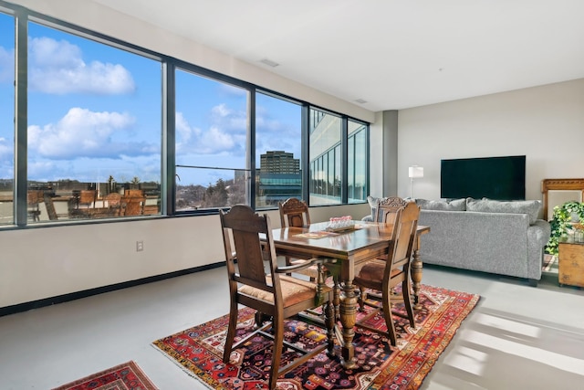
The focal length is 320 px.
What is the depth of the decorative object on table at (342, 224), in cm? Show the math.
Opposite edges: (326, 227), (354, 224)
True size ≈ 24.8 cm
Size in the image = √((354 - 326)² + (227 - 224)²) = 28 px
Distance = focal length · true size / size in the image = 320 · 24.8 / 28 = 283.4 cm
